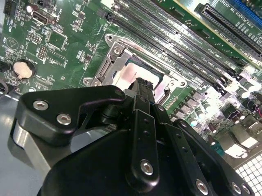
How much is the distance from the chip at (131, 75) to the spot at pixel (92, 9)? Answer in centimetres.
around 7.2 cm
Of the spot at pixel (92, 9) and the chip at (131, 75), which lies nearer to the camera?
the spot at pixel (92, 9)
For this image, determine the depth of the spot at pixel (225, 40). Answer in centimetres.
around 12.9 cm
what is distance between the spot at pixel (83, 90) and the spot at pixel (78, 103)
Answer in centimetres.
around 1.4 cm
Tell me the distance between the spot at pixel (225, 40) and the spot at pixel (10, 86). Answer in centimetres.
around 23.2 cm
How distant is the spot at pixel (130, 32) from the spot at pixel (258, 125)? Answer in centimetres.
around 18.5 cm
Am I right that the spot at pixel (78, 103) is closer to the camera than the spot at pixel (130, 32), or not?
yes
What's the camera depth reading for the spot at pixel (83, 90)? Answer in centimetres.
around 9.3 cm
